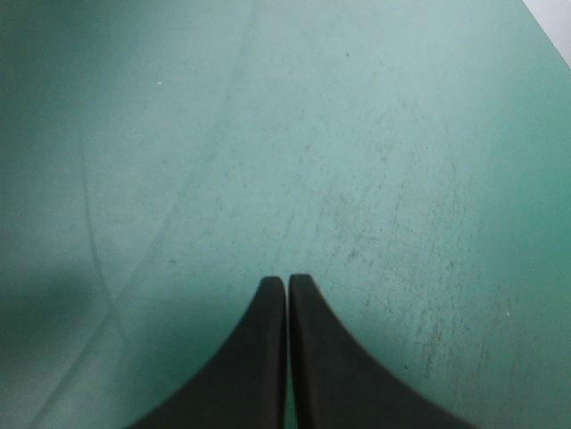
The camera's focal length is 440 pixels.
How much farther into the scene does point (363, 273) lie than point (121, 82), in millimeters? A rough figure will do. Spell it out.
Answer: Eighty-one millimetres
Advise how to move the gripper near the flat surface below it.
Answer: Slowly, without scraping it
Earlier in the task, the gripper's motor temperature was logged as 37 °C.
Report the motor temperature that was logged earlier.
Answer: 37 °C
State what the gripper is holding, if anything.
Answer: Nothing visible
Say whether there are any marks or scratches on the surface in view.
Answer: Yes, there are
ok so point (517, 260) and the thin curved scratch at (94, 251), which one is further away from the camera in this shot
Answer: Point (517, 260)
